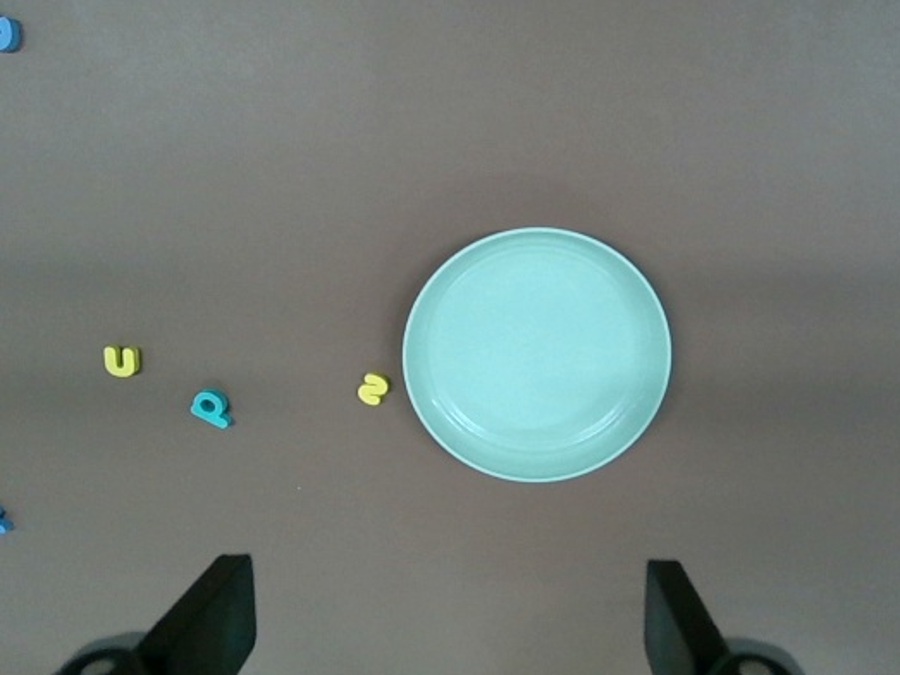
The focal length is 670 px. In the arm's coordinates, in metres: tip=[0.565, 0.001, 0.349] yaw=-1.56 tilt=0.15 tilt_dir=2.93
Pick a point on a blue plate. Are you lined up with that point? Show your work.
Blue plate: pixel (539, 341)
Going straight down, the gripper lands at: (495, 292)
Gap right in the picture ~ 0.033 m
Gap up in the picture ~ -0.039 m
Picture right, in the arm's axes = (cos(yaw), sin(yaw)) = (cos(-1.56), sin(-1.56)) = (0.011, -1.000)
Picture up, in the arm's axes = (-sin(yaw), cos(yaw)) = (1.000, 0.011)
Move = gap right * picture right + gap up * picture up = 0.033 * (0.011, -1.000) + (-0.039) * (1.000, 0.011) = (-0.039, -0.033) m
New position = tip + move = (0.565, 0.001) + (-0.039, -0.033) = (0.526, -0.032) m
Distance to move = sqrt((-0.039)**2 + (-0.033)**2) = 0.051 m
Lined up (within 0.02 m)? 0.051 >= 0.02, so no
